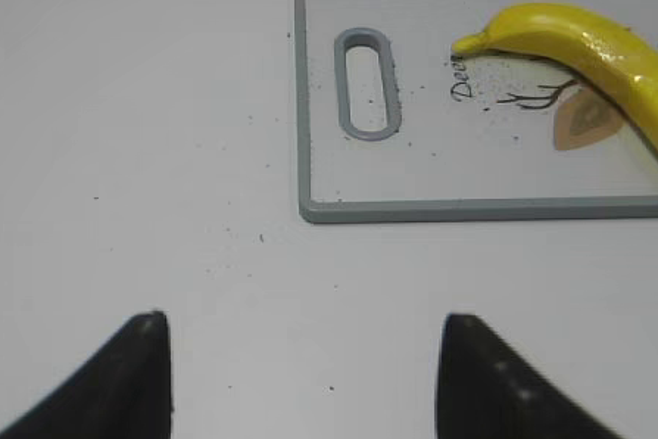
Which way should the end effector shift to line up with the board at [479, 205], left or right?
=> right
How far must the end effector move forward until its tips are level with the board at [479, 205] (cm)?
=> 28.7 centimeters
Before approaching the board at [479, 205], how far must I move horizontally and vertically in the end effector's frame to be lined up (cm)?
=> 10.5 centimeters to the right and 9.1 centimeters down
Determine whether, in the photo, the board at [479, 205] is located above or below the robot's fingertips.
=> above
